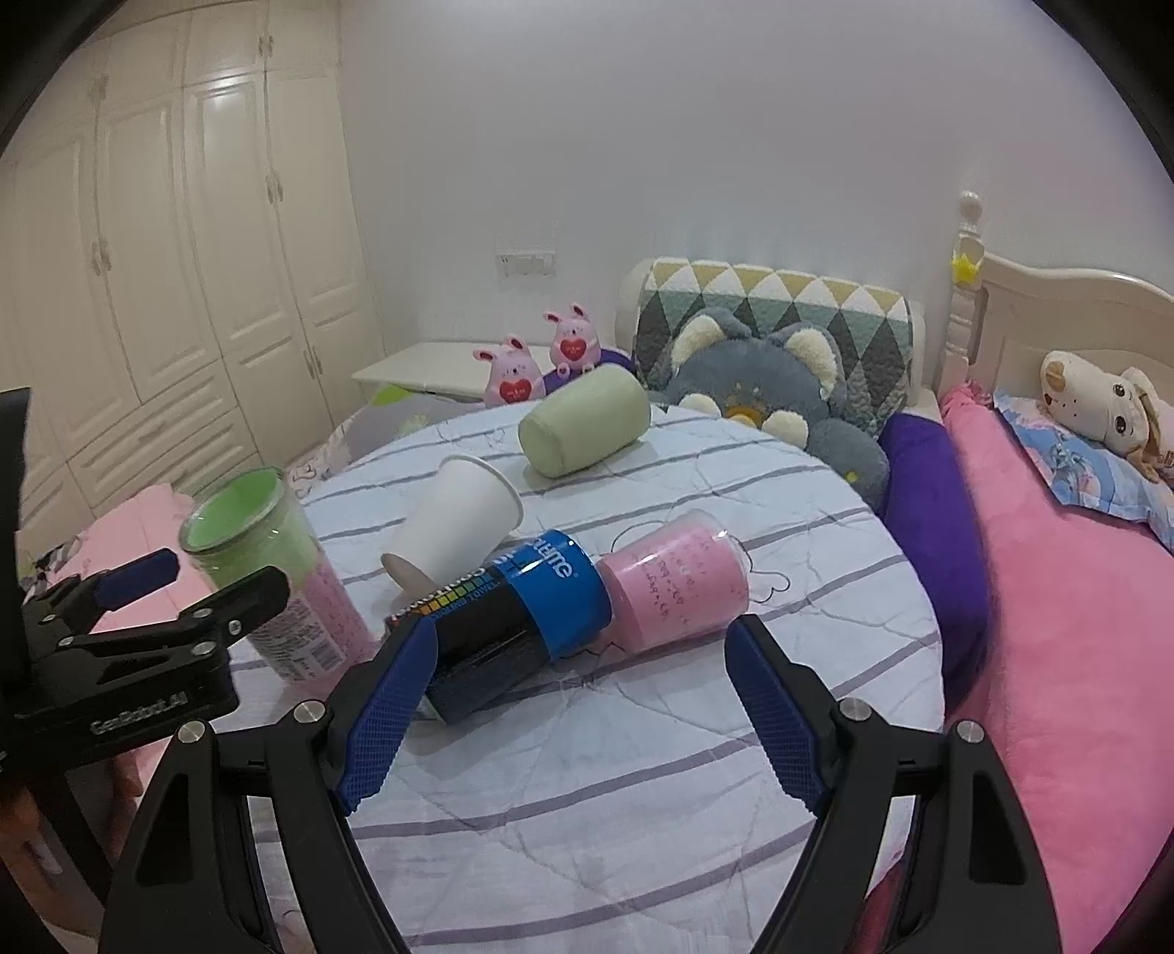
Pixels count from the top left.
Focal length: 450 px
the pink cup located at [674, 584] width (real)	0.077 meters
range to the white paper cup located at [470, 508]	0.287 meters
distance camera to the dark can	0.214 meters
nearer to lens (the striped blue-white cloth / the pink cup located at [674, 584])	the striped blue-white cloth
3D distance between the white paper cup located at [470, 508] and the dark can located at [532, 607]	0.099 meters
